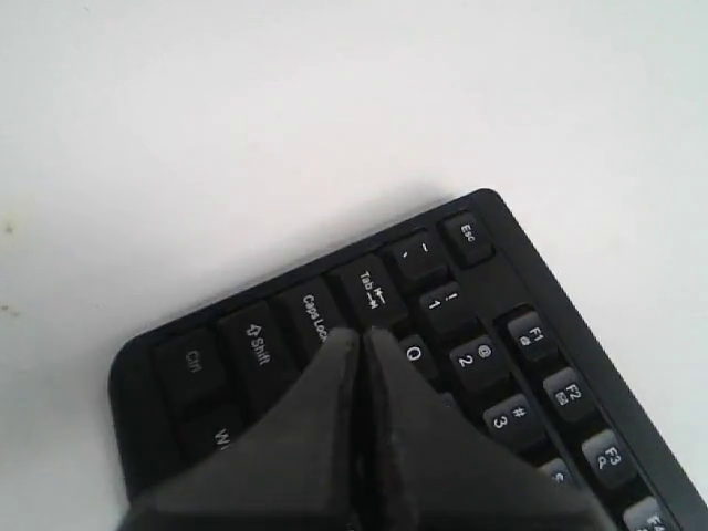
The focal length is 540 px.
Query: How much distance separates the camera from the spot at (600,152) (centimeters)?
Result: 22.2 centimeters
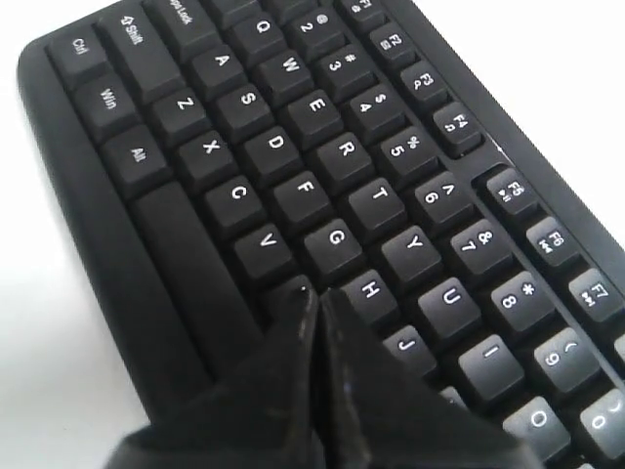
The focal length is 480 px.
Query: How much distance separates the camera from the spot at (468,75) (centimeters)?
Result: 16.8 centimeters
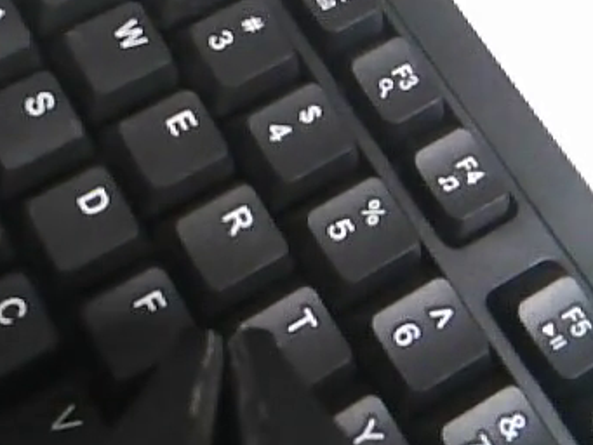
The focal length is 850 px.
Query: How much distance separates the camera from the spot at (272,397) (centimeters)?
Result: 9.5 centimeters
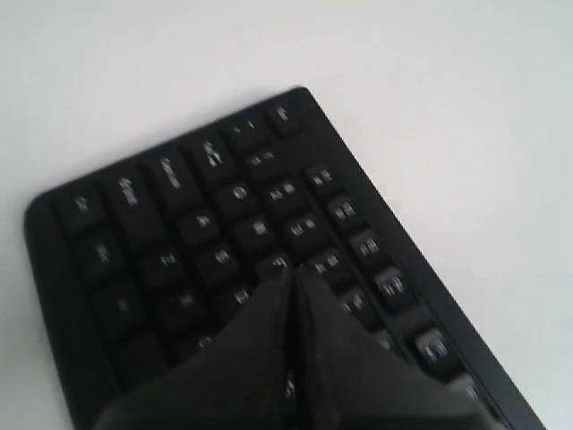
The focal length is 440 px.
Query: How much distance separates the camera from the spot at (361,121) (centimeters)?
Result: 23.2 centimeters
